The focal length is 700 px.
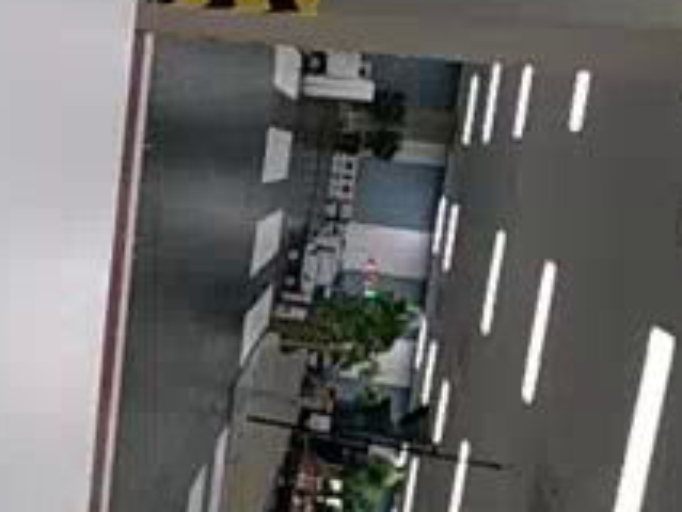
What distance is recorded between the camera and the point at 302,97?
8.620 meters

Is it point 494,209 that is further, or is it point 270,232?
point 494,209

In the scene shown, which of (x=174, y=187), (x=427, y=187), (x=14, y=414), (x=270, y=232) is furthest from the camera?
(x=427, y=187)

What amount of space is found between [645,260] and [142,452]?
3187 millimetres

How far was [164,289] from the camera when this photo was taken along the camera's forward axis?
3.796 meters

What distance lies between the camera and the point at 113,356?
3.070 metres

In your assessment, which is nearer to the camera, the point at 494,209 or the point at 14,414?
the point at 14,414

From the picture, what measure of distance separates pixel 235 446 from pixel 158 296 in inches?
138.68

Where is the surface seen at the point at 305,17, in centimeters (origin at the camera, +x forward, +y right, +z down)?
(210.9, -11.0, -73.2)

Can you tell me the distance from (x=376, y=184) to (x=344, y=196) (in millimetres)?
579

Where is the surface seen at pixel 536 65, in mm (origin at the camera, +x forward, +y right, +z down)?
(2648, 700, -699)

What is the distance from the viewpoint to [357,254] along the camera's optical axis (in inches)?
481.09

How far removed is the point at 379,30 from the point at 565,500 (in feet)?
13.466

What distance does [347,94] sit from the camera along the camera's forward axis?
351.09 inches

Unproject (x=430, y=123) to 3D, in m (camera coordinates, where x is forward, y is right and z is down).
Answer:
(11.847, 1.443, -2.219)

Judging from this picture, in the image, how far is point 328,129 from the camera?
1182.7 centimetres

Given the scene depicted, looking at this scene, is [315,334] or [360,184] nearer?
[315,334]

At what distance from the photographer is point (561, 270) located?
20.230ft

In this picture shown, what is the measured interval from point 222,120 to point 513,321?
163.79 inches

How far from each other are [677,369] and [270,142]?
13.281 feet

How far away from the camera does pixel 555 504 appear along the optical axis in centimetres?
541.2

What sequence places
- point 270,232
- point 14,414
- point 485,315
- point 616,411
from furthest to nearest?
1. point 485,315
2. point 270,232
3. point 616,411
4. point 14,414

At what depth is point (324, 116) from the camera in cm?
1117.2
